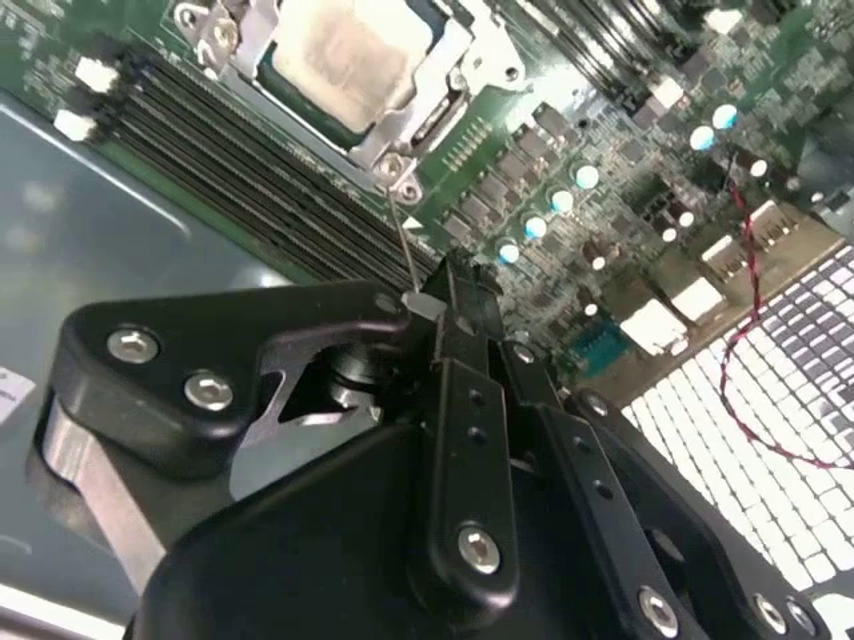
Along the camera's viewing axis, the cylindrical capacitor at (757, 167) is 7.4 inches out.
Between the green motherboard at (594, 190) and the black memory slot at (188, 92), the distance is 6.0 inches.
